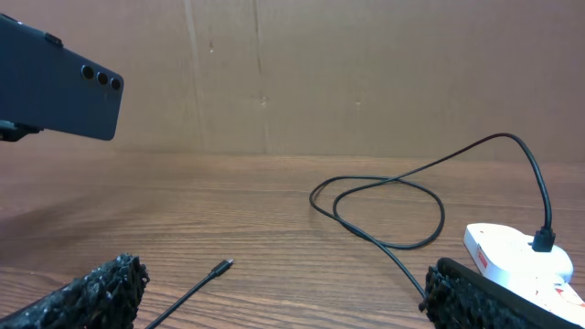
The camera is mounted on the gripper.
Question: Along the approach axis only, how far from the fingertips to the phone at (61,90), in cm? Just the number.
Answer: 19.5

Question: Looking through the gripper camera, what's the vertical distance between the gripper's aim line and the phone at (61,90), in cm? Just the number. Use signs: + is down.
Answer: -2.1

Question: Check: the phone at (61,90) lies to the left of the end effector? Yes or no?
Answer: Yes.

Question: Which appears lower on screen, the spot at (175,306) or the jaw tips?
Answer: The spot at (175,306).

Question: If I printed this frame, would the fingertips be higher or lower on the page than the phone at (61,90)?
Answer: Lower.

